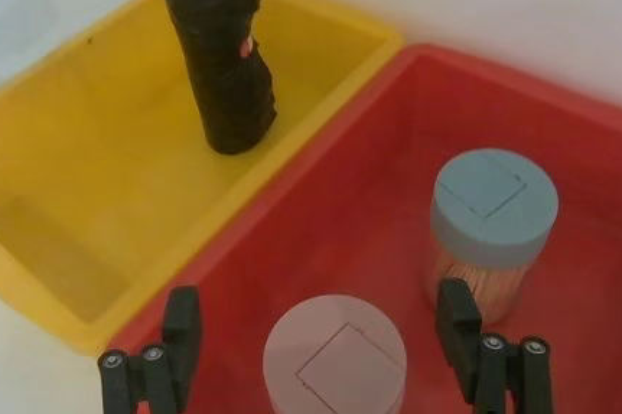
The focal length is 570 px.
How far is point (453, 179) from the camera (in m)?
0.26
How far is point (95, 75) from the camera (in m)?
0.41
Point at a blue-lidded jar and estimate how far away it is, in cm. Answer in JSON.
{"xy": [491, 217], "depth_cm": 24.3}
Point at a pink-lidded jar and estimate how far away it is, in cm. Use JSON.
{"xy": [335, 362], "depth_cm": 20.7}
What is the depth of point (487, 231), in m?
0.24
